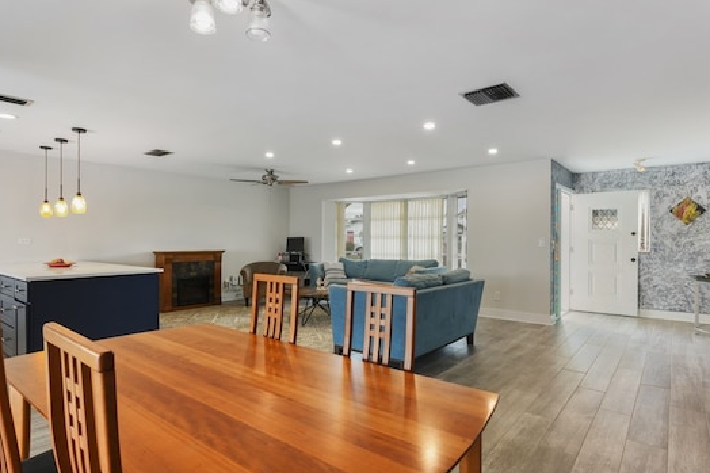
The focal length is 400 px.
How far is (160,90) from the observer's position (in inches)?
124

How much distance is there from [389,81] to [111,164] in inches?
208

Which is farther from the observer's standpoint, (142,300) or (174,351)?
(142,300)

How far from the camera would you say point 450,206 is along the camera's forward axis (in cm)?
719

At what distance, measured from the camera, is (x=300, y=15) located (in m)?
2.10

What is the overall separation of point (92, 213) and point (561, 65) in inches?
255

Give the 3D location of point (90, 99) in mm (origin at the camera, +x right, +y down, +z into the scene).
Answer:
(-2208, -1140, 3370)

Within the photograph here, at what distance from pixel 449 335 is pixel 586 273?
12.8 ft

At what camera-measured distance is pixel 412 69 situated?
2738 mm

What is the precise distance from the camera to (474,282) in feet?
14.9

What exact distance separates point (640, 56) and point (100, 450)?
3.23 metres

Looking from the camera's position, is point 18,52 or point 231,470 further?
point 18,52

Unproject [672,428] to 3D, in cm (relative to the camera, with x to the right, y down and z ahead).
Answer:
(211, 128, 258)

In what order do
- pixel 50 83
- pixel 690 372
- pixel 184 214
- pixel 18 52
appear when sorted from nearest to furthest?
pixel 18 52 → pixel 50 83 → pixel 690 372 → pixel 184 214

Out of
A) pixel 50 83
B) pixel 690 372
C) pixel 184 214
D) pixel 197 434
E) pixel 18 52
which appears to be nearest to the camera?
pixel 197 434

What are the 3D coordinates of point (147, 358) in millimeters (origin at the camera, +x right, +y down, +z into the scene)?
(-899, 529, 1722)

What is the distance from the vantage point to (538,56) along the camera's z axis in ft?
8.22

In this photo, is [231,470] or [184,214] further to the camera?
[184,214]

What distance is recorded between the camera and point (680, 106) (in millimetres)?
3376

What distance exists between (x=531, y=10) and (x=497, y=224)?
14.7 ft

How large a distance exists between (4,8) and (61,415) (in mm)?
2260

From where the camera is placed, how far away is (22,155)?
5.51 meters

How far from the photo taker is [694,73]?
273 centimetres
